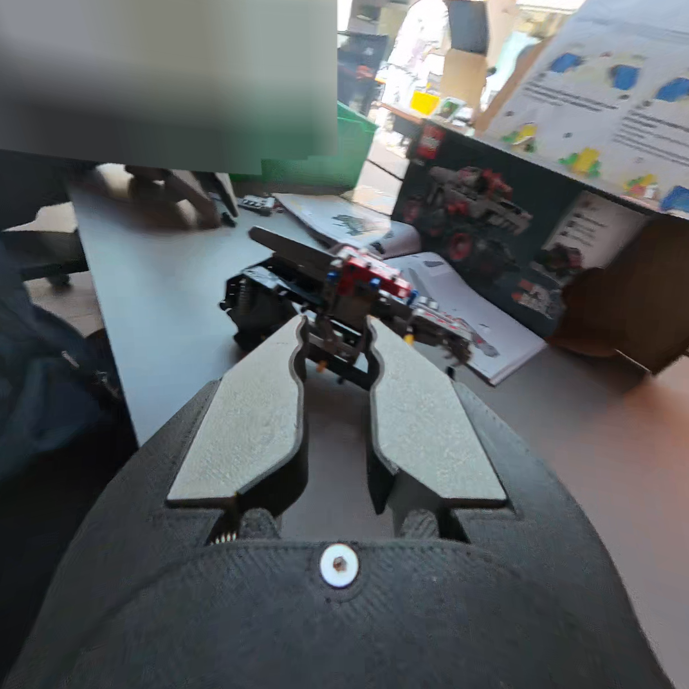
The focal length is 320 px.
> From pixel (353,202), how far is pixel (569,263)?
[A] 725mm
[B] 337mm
[B] 337mm
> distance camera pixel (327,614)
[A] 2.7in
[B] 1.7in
[B] 1.7in
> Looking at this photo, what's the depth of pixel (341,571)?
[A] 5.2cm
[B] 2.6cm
[A] 5.2cm
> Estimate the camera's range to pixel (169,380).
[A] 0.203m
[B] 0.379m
[A] 0.203m
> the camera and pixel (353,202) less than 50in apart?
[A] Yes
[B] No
[A] Yes
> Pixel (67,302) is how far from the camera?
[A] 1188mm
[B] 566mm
[A] 1188mm
